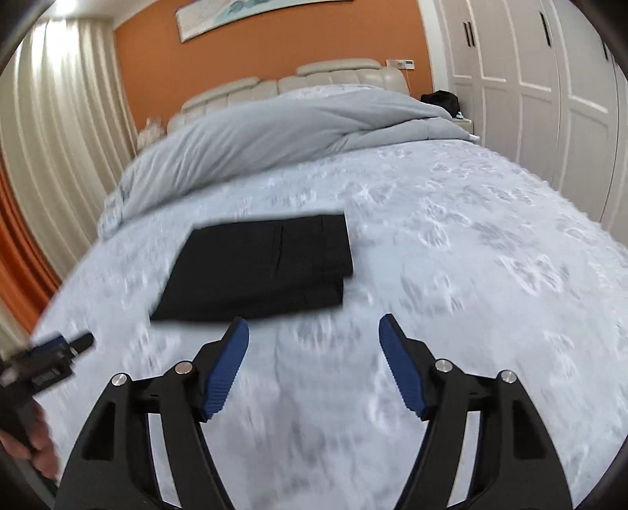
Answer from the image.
Q: Assess if point (466,98) is at a larger distance from the camera than point (132,297).
1. Yes 2. No
A: 1. Yes
Q: Between point (276,260) and point (464,319), which is nearer the lens?
1. point (464,319) 2. point (276,260)
A: 1. point (464,319)
Q: How far is point (276,260) located from point (396,173)?
1. 291 mm 2. 448 mm
A: 2. 448 mm
Q: Can you tell if point (396,173) is closer to the camera than point (268,240)?
1. No 2. Yes
A: 1. No
Q: How far does the camera sit from point (457,150)?
1. 720 mm 2. 1093 mm 3. 1660 mm
A: 1. 720 mm
